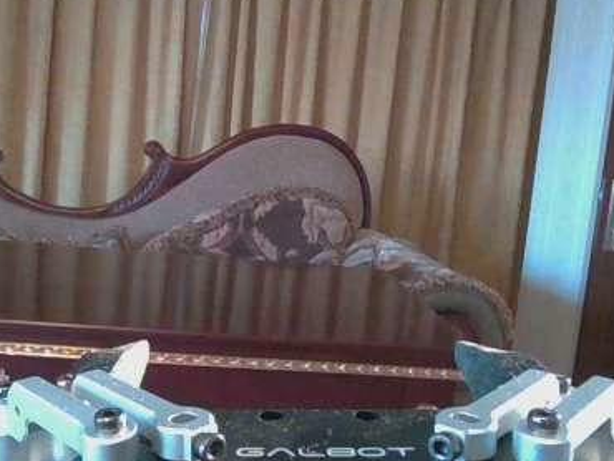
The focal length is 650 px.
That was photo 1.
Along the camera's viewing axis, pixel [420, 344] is 3 feet out.
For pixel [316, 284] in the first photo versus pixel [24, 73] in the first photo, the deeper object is pixel [24, 73] in the first photo.
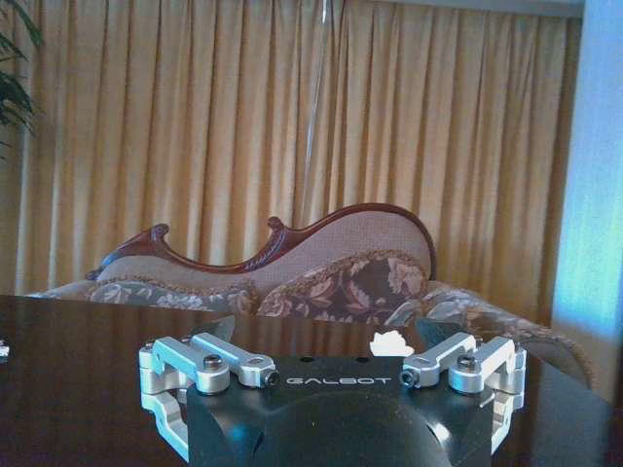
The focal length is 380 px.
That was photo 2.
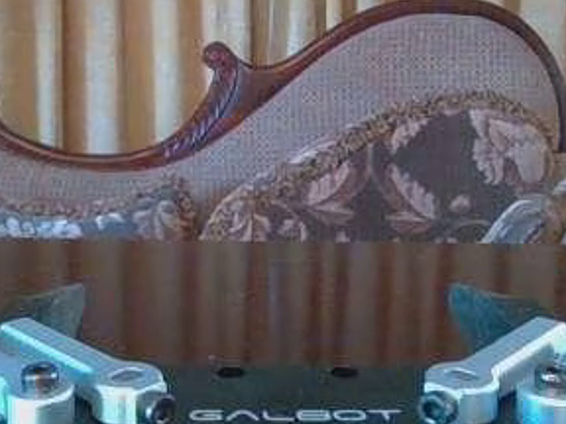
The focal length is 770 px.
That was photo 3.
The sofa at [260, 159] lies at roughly 6 feet from the camera.
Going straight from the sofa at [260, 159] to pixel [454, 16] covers 2 feet.
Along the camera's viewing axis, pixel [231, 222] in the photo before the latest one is 8 feet out.
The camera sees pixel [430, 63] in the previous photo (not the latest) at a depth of 8 feet.
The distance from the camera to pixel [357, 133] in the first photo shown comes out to 10 feet.
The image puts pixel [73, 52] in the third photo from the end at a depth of 9 feet.
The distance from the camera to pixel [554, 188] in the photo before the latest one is 8 feet.
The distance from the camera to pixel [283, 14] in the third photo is 7 feet.
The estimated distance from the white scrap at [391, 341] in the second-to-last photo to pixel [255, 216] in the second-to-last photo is 6 feet.
